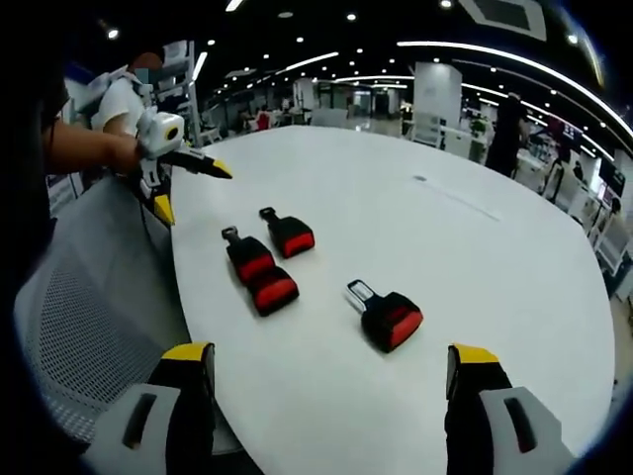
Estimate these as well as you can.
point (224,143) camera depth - 1300 millimetres.
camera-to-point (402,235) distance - 336 millimetres.
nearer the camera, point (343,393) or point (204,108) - Point (343,393).
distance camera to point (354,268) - 279 millimetres.
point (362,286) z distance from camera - 242 millimetres.
